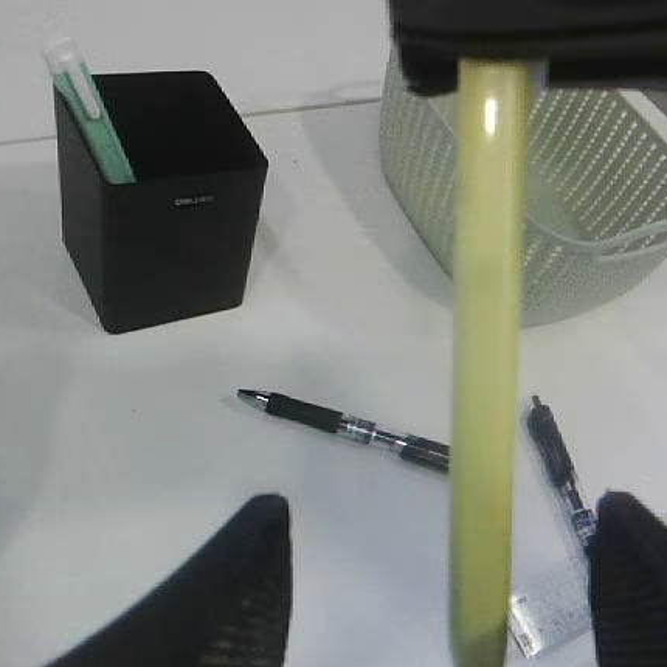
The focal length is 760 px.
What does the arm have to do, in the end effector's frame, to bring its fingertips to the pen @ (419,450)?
0.8 cm left, 11.5 cm down, 24.0 cm forward
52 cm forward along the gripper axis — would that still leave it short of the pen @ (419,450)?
Nope
